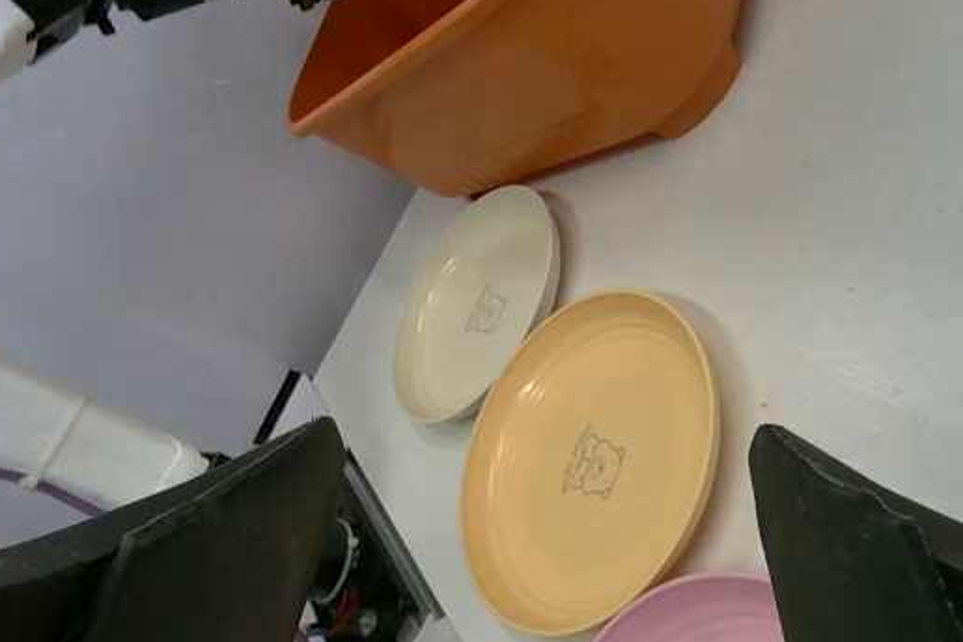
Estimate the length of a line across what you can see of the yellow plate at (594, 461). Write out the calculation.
Actual size ≈ 19.5 cm
Opposite edges: (548, 635), (634, 291)
Apparent size = √((634 - 548)² + (635 - 291)²) = 355 px
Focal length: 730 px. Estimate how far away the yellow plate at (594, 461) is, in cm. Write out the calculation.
Distance from the camera = focal length × actual size / apparent size = 730 × 19.5 / 355 = 40.1 cm
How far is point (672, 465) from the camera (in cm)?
38.3
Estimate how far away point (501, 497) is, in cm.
46.7
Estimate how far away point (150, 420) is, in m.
0.79
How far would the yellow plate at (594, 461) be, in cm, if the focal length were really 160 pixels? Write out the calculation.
Distance from the camera = focal length × actual size / apparent size = 160 × 19.5 / 355 = 8.8 cm
